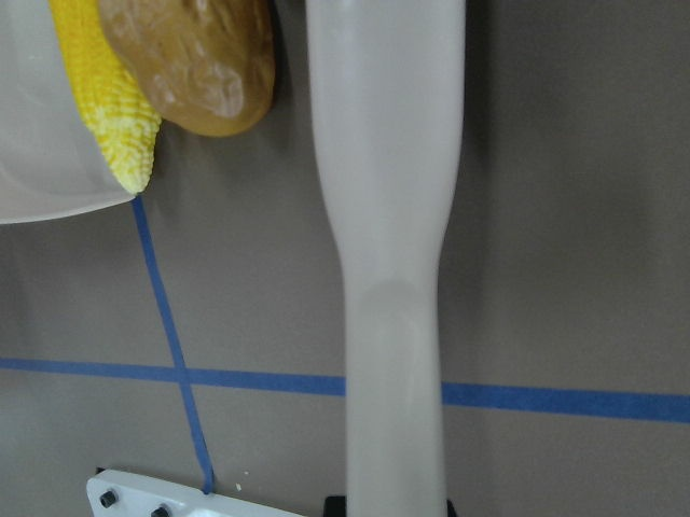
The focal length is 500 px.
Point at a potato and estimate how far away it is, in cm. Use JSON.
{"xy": [197, 56], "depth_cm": 17.6}
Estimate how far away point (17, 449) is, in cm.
46.9
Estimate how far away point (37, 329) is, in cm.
39.0
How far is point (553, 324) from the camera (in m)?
0.179
